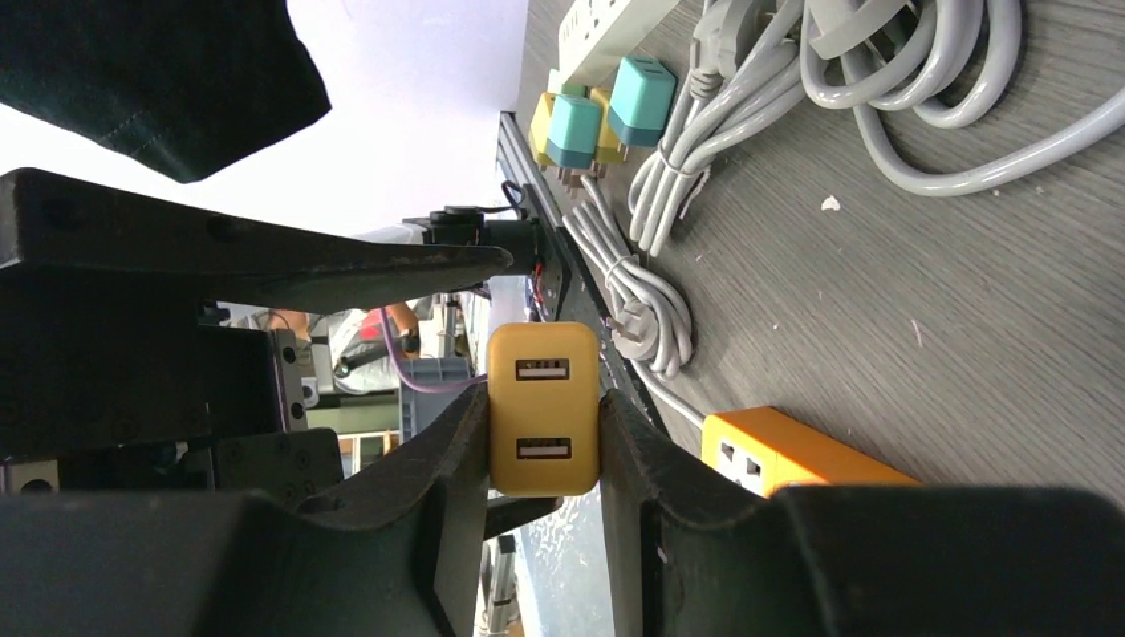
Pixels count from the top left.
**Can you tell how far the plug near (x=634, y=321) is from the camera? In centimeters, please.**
35.1 centimeters

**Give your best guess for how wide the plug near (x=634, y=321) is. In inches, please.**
1.1 inches

